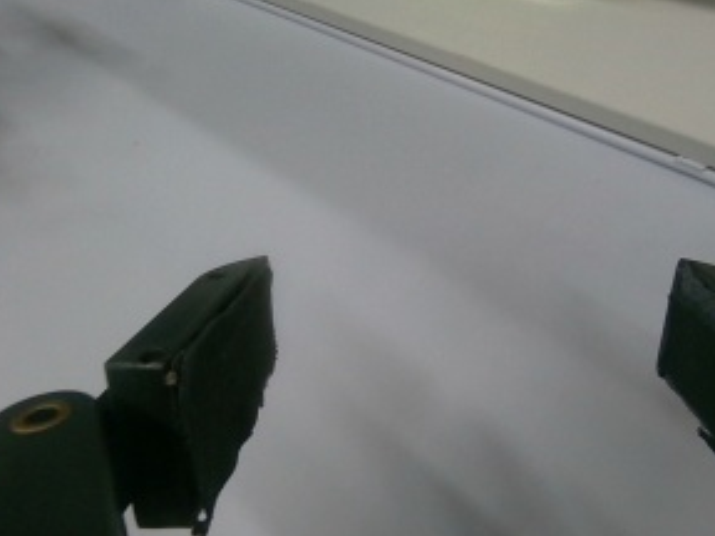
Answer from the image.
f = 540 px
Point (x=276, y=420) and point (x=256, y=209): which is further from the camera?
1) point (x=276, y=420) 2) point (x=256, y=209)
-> 2)
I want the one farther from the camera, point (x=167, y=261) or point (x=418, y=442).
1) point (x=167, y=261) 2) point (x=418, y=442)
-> 1)
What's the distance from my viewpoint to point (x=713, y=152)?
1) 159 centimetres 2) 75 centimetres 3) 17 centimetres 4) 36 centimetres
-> 3)
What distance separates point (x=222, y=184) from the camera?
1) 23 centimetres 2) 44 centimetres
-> 1)
